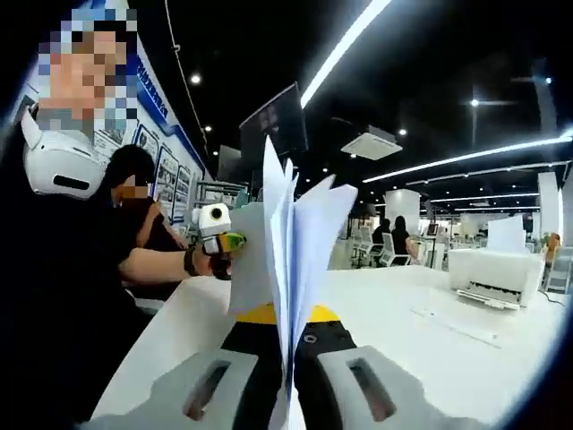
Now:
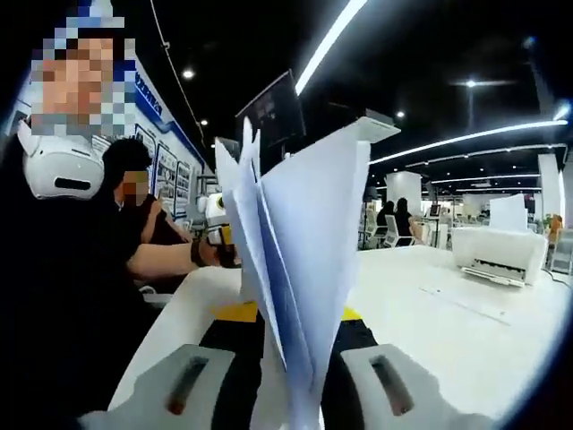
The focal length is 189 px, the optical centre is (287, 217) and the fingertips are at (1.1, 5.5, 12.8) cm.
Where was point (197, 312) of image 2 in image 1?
[189, 321]
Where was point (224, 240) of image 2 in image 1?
[222, 249]
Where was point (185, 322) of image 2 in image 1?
[177, 330]
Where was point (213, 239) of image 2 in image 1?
[210, 248]
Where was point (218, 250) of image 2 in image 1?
[212, 259]
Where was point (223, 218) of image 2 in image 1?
[220, 230]
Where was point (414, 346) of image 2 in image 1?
[402, 360]
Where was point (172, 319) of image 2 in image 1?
[164, 326]
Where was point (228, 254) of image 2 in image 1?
[223, 264]
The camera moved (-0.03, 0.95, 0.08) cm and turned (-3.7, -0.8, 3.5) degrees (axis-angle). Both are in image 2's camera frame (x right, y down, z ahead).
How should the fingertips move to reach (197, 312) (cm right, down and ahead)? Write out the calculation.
In image 1: (189, 321)
Lens distortion: too large to triangulate
Depth by eye ≈ 27.9 cm
Right of the camera ≈ -16.0 cm
Down from the camera ≈ 16.9 cm
From the fingertips = (right, down, depth) − fingertips = (-16.0, 16.9, 27.9) − (1.1, 5.5, 12.8) = (-17.1, 11.4, 15.1) cm
Between the fingers? no
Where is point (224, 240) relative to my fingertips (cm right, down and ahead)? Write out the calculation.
In image 1: (222, 249)
Lens distortion: small
Corrected for the turn = (222, 249) rotated by (3.7, 0.8, -3.5) degrees = (227, 240)
Shift in x = 227 − 224 = 3 px, too small to triangulate
Depth by eye ≈ 28.7 cm
Right of the camera ≈ -10.0 cm
Down from the camera ≈ 3.6 cm
From the fingertips = (right, down, depth) − fingertips = (-10.0, 3.6, 28.7) − (1.1, 5.5, 12.8) = (-11.1, -1.9, 15.9) cm
Between the fingers? no
